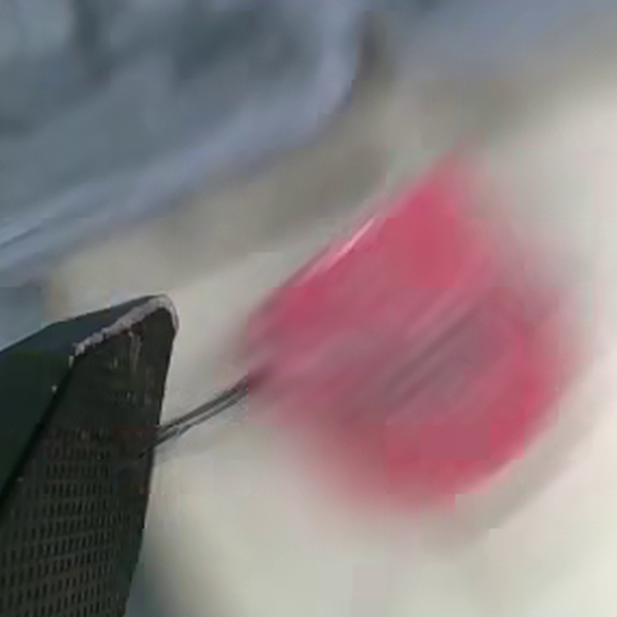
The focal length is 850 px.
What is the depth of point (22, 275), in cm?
17.1
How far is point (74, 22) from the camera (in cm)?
18.8
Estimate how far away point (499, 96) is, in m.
0.188
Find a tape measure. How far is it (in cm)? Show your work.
Position in the image: (408, 359)
Edges: (290, 280), (456, 492)
Size in the image = √((456 - 290)² + (492 - 280)²) = 269 px
Real size ≈ 5.6 cm
Depth = focal length · real size / size in the image = 850 · 5.6 / 269 = 17.7 cm
